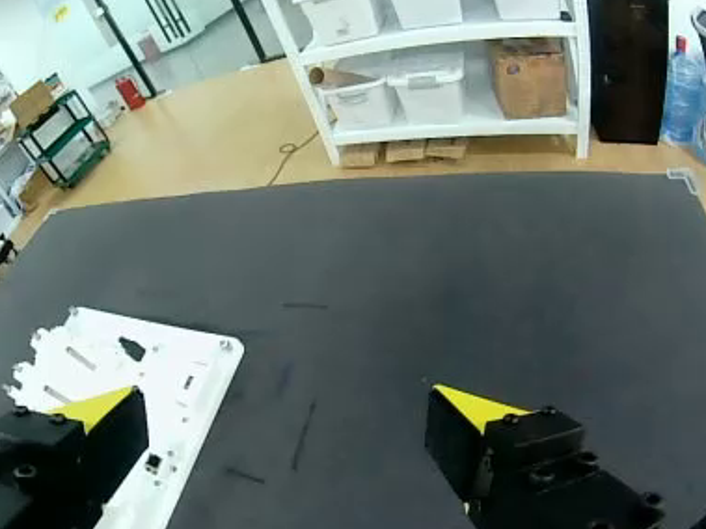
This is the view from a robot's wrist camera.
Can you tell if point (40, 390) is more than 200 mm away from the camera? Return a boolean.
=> true
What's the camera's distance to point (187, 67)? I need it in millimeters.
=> about 3053 mm
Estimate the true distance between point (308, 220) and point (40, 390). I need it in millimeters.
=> about 404 mm
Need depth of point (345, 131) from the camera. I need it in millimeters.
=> about 1572 mm
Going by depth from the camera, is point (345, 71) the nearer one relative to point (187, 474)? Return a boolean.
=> false
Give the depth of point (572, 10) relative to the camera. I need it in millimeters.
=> about 964 mm
